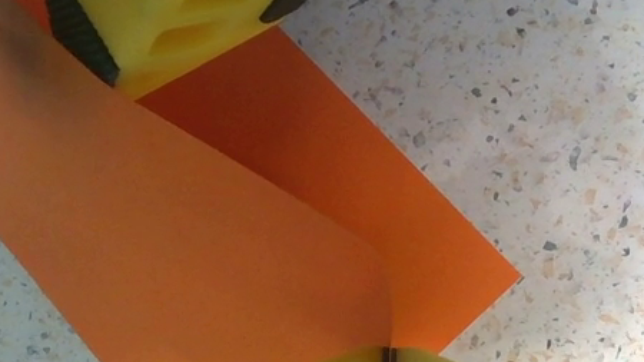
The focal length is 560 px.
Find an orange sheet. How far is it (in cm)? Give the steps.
Location: (70, 211)
Opposite edges: (59, 306), (311, 62)
Apparent size = sqrt((311 - 59)**2 + (306 - 62)**2) = 351 px
Real size ~ 9.6 cm
Depth = focal length * real size / apparent size = 560 * 9.6 / 351 = 15.3 cm
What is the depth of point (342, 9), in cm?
14.2
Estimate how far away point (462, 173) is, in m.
0.135
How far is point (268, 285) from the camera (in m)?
0.134
